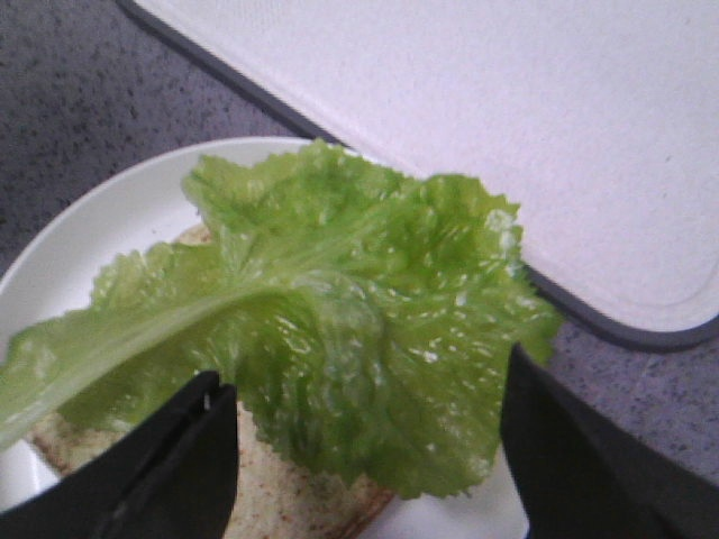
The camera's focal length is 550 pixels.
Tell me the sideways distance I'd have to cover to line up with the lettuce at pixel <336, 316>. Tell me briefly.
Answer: It's 0.9 cm to the left.
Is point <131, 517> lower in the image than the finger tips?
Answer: Yes.
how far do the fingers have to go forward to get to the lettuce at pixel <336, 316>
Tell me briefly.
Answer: Close to 4.6 cm.
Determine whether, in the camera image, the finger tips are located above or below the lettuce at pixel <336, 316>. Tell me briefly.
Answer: In the camera image, the finger tips are below the lettuce at pixel <336, 316>.
